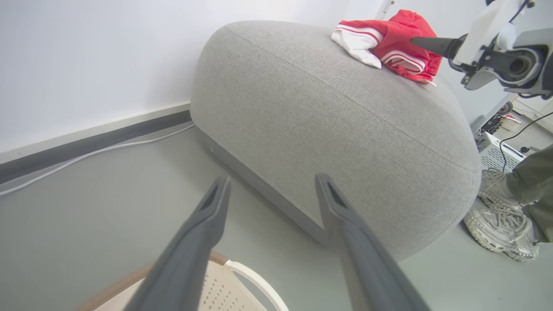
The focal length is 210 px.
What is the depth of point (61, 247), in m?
0.326
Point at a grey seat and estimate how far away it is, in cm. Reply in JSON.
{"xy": [324, 112], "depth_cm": 31.5}
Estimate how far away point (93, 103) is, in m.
0.435
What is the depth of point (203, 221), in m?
0.076
